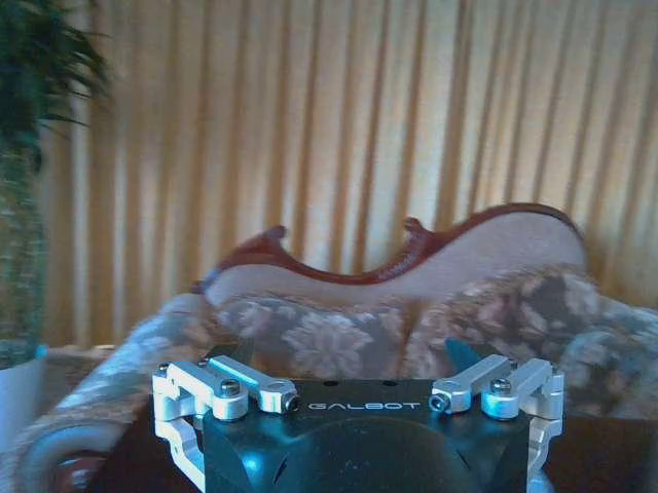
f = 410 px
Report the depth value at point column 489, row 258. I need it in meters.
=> Approximately 1.677m
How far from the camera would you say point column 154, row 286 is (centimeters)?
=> Approximately 220.6cm
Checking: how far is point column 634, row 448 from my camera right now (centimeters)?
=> Approximately 49.3cm
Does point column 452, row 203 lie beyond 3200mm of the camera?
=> Nope
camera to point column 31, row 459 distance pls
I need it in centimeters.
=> Approximately 78.3cm
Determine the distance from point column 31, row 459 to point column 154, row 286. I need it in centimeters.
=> Approximately 148.8cm
